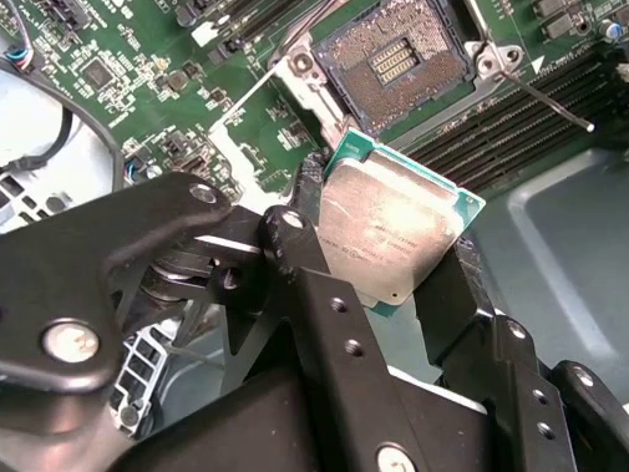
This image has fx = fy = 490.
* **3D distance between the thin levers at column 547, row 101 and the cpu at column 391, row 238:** 4.1 inches
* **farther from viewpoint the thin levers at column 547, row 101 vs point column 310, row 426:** the thin levers at column 547, row 101
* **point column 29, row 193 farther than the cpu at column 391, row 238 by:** 5.3 inches
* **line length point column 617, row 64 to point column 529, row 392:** 7.4 inches
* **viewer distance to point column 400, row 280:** 5.9 inches
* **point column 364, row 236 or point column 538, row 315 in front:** point column 364, row 236
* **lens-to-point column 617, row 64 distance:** 8.4 inches
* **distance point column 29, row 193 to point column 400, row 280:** 8.9 inches
